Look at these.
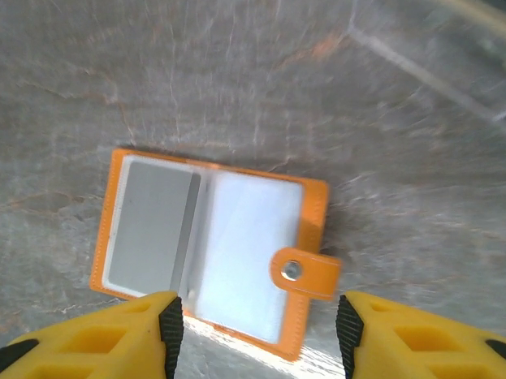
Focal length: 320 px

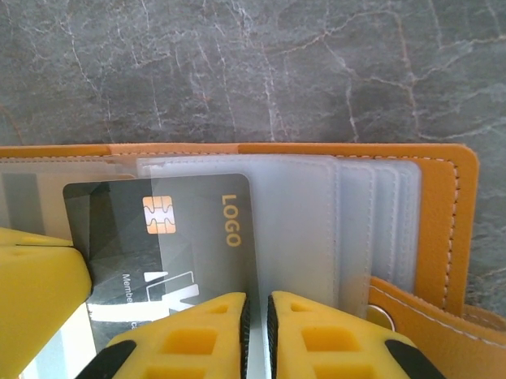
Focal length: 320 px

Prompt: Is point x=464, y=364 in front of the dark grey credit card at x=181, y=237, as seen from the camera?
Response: Yes

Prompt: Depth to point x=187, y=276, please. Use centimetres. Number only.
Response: 9.5

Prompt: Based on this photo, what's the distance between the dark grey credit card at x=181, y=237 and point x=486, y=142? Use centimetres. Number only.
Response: 8.1

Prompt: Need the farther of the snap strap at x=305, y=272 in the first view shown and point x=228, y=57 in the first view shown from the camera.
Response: point x=228, y=57 in the first view shown

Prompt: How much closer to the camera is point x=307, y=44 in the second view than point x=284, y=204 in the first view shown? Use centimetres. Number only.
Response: 10.2

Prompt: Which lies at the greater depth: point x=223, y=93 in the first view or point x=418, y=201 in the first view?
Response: point x=223, y=93 in the first view

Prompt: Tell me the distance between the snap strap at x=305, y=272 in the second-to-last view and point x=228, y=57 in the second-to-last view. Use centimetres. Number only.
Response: 14.9

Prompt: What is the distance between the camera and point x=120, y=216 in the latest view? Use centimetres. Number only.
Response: 9.5

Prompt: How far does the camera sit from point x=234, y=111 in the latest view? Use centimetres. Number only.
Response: 9.1

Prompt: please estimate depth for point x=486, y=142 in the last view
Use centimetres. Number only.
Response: 7.2

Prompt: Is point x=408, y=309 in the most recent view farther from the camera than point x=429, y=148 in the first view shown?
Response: No

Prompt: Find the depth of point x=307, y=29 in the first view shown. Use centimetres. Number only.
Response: 20.1

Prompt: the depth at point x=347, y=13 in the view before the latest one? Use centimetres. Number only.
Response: 19.4

